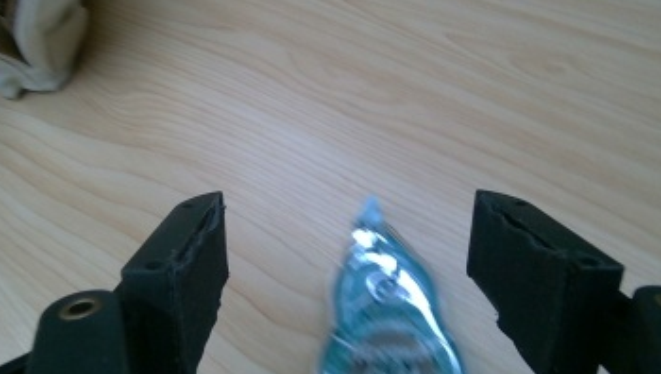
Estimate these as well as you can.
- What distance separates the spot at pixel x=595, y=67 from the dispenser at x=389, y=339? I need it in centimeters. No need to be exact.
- 19 cm or so.
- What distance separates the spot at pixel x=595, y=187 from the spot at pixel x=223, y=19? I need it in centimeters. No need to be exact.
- 23 cm or so.
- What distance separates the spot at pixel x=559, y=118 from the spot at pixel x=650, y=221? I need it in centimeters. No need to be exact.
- 6 cm or so.
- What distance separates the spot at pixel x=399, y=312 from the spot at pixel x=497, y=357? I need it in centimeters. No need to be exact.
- 4 cm or so.
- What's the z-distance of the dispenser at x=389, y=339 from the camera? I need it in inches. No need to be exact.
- 5 in or so.
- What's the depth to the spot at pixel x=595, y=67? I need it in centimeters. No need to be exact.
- Somewhere near 23 cm.
